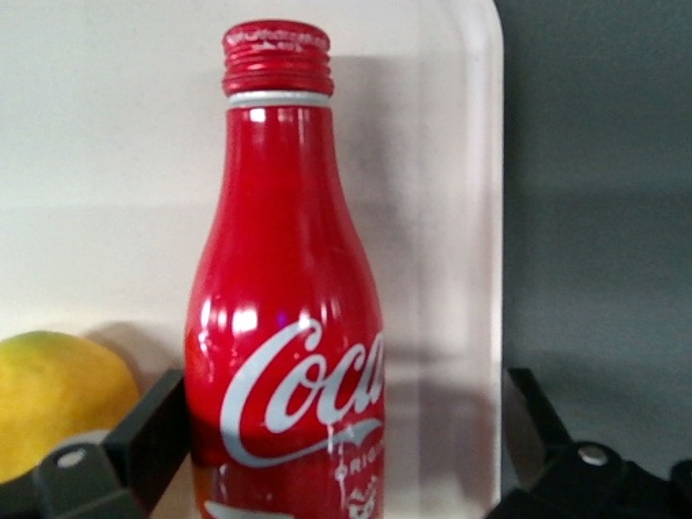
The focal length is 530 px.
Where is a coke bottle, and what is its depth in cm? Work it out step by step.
Pixel: (285, 322)
Opposite edges: (196, 271), (371, 271)
Size in pixels = 371 - 196 = 175 px
True size ≈ 4.3 cm
Distance = focal length * true size / size in pixels = 530 * 4.3 / 175 = 13.0 cm
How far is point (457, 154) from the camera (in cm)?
16.7
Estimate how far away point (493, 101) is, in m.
0.16
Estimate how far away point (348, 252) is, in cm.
13.1
